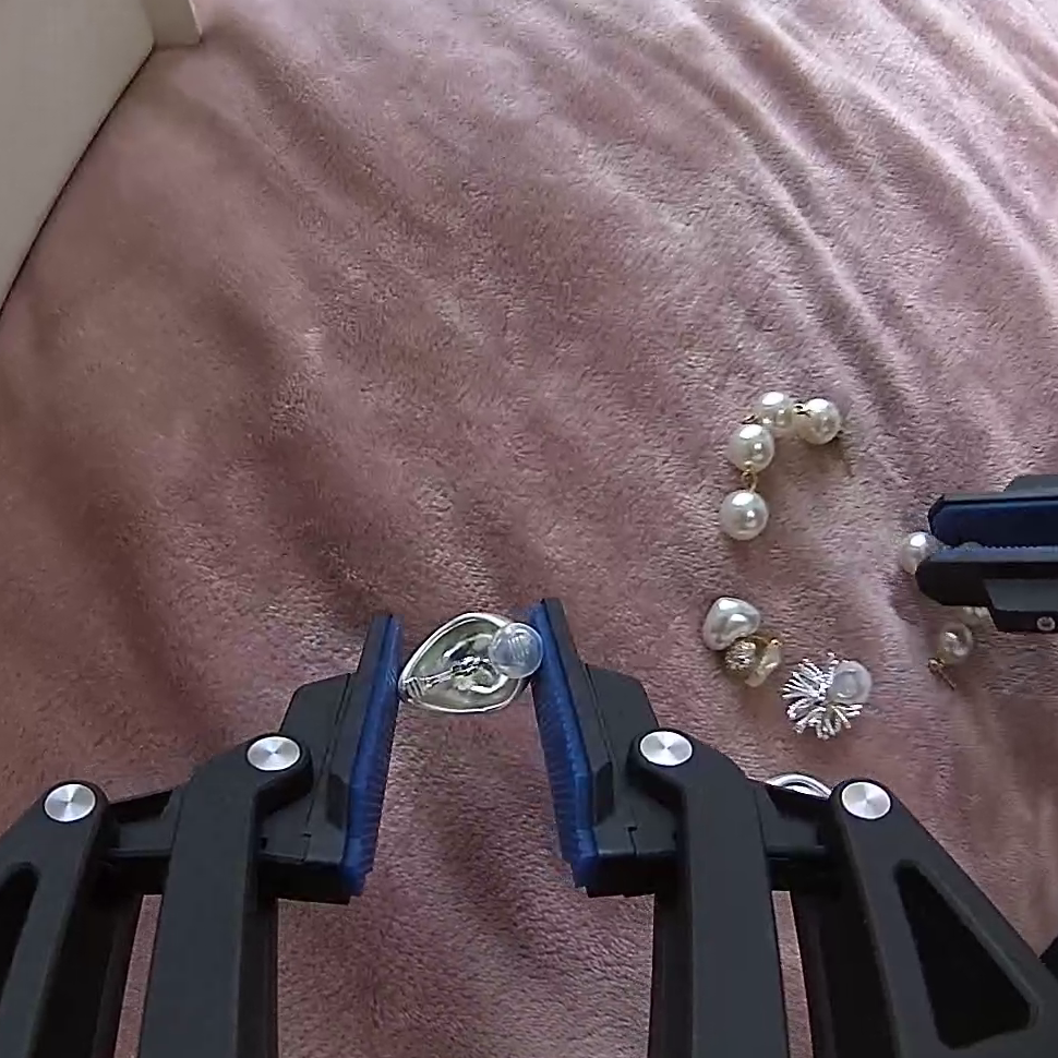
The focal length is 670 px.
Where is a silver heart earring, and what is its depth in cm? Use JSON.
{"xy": [466, 668], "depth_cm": 11.6}
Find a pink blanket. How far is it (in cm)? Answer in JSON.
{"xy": [557, 142], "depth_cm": 18.7}
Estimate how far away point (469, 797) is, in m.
0.13
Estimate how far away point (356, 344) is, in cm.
16.5
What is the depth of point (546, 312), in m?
0.17
